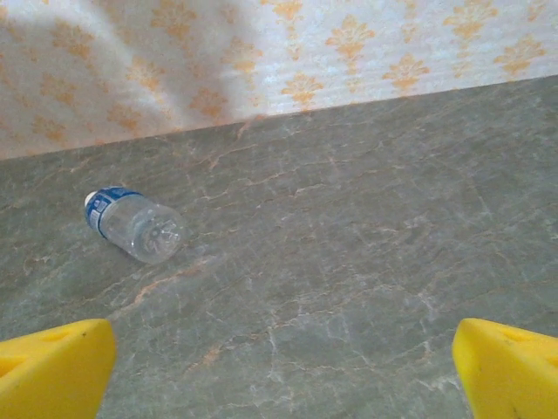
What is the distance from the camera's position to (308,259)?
363 millimetres

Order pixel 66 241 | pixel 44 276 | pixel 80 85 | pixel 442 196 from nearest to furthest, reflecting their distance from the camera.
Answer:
pixel 442 196
pixel 44 276
pixel 66 241
pixel 80 85

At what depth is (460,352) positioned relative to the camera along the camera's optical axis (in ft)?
0.30

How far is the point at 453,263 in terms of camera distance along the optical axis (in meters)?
0.33

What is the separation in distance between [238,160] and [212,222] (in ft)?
0.34

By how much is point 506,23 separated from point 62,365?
20.82 inches

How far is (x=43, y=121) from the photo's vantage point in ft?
1.81

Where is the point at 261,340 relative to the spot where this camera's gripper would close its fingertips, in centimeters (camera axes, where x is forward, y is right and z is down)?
(22.8, -2.1, 9.1)

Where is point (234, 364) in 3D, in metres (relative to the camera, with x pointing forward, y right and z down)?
(0.313, -0.045, 0.145)

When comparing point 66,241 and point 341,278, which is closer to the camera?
point 341,278

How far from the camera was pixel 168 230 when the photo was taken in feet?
1.20

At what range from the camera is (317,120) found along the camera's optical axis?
49.5 centimetres

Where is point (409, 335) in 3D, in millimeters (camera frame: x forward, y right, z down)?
(298, 112, 113)

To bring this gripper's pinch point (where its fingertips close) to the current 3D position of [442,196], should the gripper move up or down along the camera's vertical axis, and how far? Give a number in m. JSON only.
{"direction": "up", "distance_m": 0.046}

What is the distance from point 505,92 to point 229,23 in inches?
14.73

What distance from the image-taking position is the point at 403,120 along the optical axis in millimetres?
461

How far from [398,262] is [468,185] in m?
0.13

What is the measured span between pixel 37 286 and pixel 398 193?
44.8cm

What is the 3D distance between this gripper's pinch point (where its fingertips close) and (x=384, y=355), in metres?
0.24

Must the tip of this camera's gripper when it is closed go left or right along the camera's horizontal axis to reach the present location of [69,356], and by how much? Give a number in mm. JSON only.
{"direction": "left", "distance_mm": 48}

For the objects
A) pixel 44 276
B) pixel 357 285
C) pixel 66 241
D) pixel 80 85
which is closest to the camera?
pixel 357 285

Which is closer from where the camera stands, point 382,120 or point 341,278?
point 341,278

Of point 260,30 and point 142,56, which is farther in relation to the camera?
point 142,56

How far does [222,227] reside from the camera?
41.1 cm

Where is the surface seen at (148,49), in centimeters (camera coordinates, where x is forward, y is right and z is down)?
(45.0, -17.8, -20.9)

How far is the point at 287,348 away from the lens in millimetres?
312
